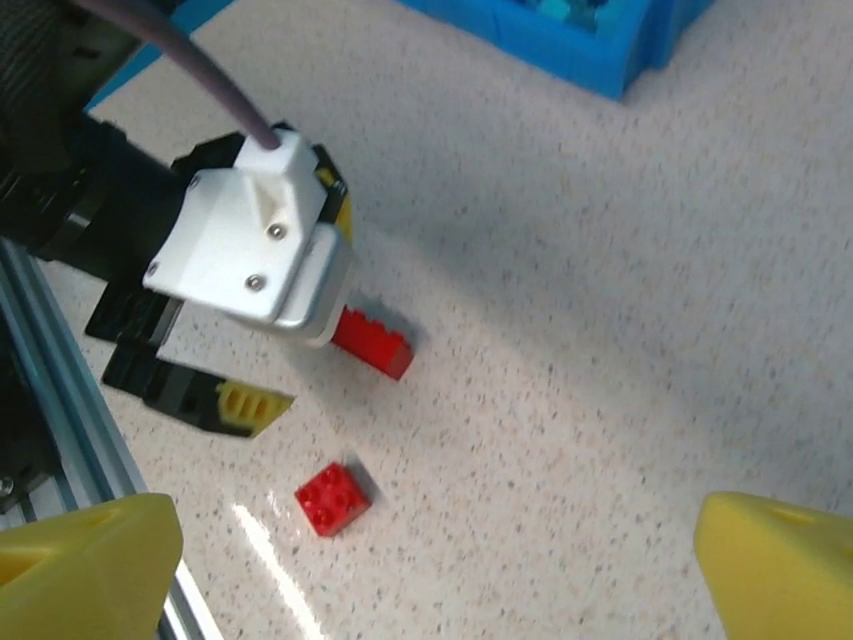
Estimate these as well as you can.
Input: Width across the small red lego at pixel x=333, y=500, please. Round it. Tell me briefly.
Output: The width of the small red lego at pixel x=333, y=500 is 3cm.
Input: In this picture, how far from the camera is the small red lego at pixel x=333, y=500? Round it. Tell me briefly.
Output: The estimated depth of the small red lego at pixel x=333, y=500 from the camera is 30cm.
